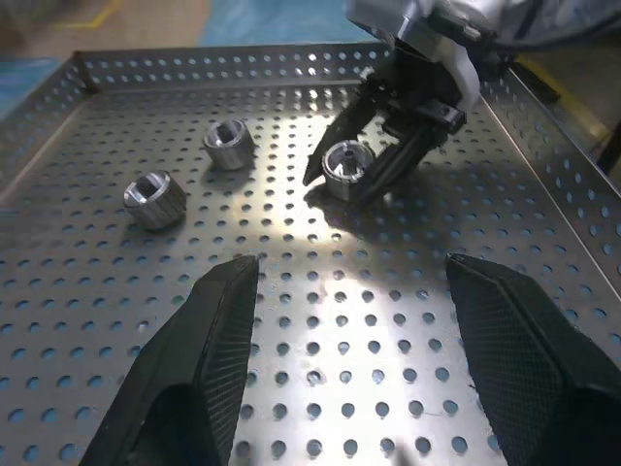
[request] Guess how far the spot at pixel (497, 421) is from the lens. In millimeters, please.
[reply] 76
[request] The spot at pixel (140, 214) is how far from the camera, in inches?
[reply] 9.2
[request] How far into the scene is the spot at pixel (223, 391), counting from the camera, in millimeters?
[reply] 70
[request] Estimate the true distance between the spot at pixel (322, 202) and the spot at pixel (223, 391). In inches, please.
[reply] 7.6
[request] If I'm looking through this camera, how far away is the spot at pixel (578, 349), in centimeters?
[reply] 6.2
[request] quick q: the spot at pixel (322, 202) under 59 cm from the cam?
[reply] yes
